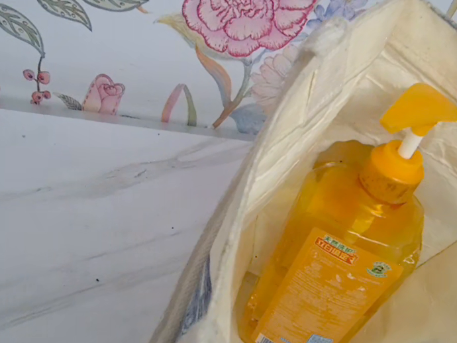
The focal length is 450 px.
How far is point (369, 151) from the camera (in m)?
0.293
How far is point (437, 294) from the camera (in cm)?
32.4
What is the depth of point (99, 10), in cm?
51.3
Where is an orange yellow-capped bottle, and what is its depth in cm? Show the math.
Pixel: (347, 251)
Opposite edges: (297, 198), (419, 256)
Span in pixels = √((419 − 297)² + (256 − 198)²) = 135 px
Physical span ≈ 8.7 cm
Distance from the camera = focal length × physical span / span in pixels = 450 × 8.7 / 135 = 29.0 cm
